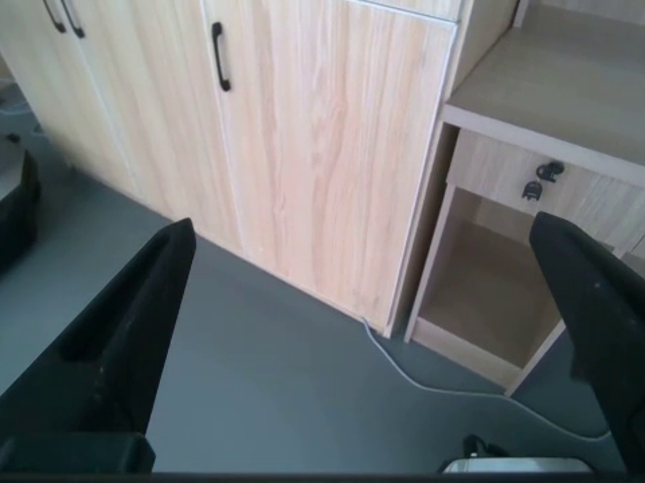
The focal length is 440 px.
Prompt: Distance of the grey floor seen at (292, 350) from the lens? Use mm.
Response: Depth: 1005 mm.

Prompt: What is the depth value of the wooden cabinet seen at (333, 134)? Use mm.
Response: 714 mm or so.

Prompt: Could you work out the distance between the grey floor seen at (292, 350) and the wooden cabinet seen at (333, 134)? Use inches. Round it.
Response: It's about 21 in.

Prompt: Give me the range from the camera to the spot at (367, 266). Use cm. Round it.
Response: Roughly 88 cm.

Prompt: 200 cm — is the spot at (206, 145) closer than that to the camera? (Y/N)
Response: Y.

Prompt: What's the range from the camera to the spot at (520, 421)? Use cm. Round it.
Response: About 93 cm from the camera.

